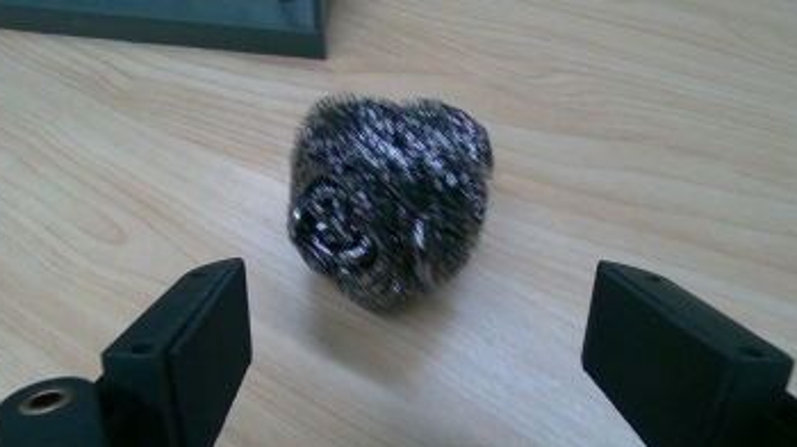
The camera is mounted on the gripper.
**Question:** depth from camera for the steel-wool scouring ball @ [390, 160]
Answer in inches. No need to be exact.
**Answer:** 5 in

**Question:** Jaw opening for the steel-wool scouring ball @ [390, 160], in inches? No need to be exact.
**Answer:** 2 in

